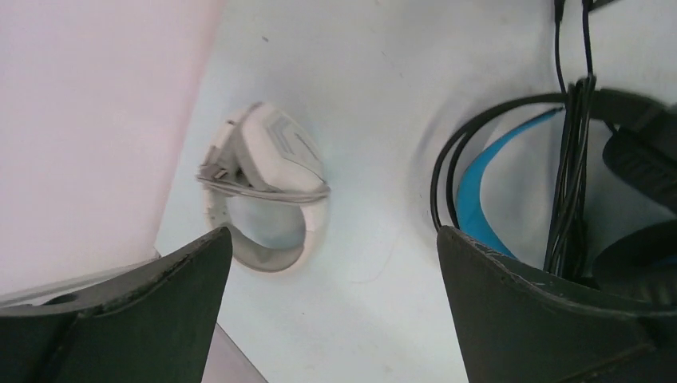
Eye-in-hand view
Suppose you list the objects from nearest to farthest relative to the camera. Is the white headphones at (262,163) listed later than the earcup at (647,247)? Yes.
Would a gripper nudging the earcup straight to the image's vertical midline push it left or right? Left.
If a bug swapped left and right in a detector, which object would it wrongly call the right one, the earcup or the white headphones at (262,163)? The white headphones.
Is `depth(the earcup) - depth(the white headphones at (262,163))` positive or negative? Negative.
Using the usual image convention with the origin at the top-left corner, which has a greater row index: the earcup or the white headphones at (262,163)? The earcup.
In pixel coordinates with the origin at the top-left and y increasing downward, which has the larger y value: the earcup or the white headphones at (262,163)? The earcup.
